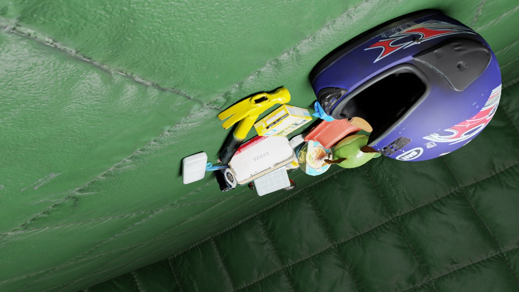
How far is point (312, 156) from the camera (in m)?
1.137
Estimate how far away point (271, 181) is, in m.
1.196
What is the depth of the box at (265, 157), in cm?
96.9
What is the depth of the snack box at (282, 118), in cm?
85.1
